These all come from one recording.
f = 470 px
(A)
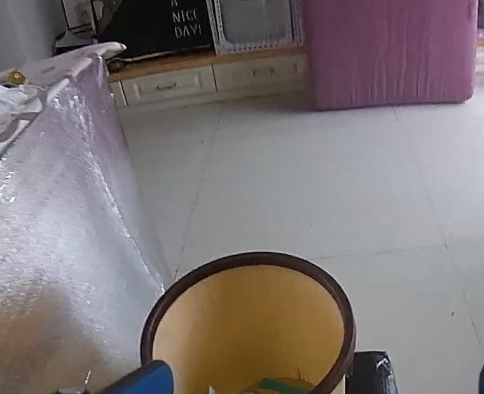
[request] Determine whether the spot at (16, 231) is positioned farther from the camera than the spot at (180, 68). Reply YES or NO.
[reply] NO
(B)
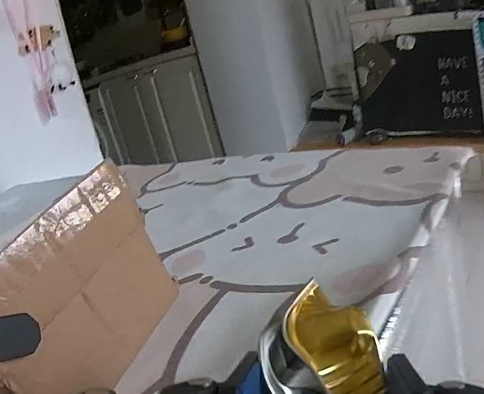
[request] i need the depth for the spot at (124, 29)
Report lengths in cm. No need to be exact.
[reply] 346 centimetres
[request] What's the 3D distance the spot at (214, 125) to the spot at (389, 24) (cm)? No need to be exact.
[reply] 117 centimetres
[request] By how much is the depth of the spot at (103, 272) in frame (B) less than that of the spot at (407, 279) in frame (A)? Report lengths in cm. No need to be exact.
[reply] 95 centimetres
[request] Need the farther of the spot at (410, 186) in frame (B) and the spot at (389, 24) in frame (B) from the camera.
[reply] the spot at (389, 24) in frame (B)
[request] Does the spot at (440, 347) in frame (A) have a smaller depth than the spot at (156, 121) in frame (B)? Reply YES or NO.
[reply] YES
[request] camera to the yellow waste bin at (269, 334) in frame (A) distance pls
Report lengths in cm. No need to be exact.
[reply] 67 centimetres
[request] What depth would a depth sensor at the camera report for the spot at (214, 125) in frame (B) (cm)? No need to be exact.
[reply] 276 centimetres
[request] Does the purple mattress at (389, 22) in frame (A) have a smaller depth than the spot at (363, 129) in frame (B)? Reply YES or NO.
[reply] YES
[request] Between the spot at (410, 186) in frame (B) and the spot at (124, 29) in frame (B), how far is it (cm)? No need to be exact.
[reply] 339 centimetres
